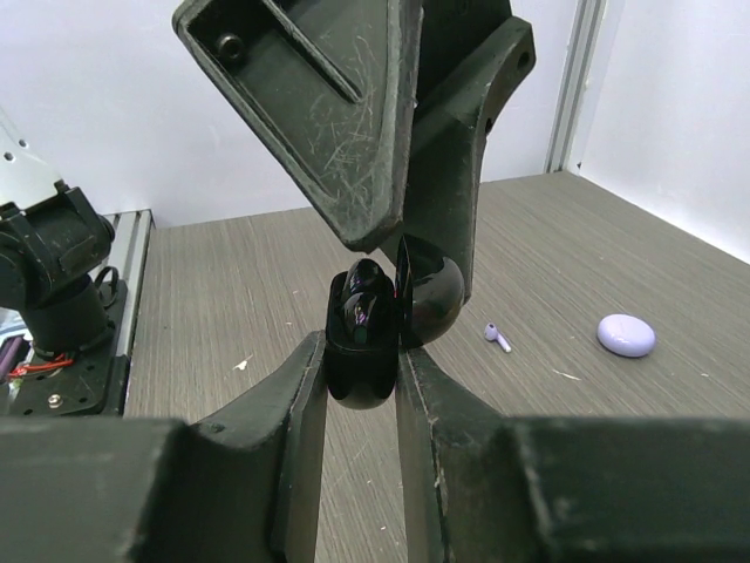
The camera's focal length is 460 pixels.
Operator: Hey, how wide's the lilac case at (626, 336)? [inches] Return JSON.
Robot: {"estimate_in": 2.0}
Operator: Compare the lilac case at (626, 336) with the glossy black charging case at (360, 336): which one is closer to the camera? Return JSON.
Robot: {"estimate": "glossy black charging case"}
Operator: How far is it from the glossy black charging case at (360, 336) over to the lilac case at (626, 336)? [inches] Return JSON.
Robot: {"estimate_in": 15.2}
